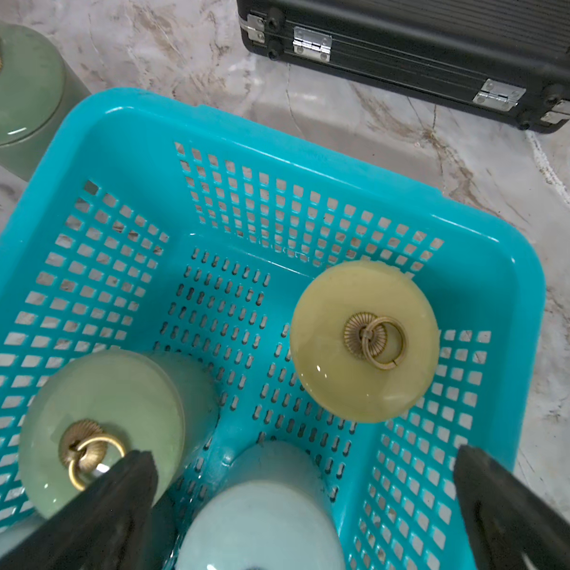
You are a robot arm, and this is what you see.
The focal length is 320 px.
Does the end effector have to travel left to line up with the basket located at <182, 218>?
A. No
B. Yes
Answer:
B
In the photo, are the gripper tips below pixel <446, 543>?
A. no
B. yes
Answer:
A
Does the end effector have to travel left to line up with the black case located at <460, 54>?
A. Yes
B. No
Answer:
B
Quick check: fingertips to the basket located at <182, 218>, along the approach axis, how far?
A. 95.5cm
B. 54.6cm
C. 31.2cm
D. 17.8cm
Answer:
D
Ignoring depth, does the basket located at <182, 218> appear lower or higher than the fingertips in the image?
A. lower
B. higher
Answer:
B
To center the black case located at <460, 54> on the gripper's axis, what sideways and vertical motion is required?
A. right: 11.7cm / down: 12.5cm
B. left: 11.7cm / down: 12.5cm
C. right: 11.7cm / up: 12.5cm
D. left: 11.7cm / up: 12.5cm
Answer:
C
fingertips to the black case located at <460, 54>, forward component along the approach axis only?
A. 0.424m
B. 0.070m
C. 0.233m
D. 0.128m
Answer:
C
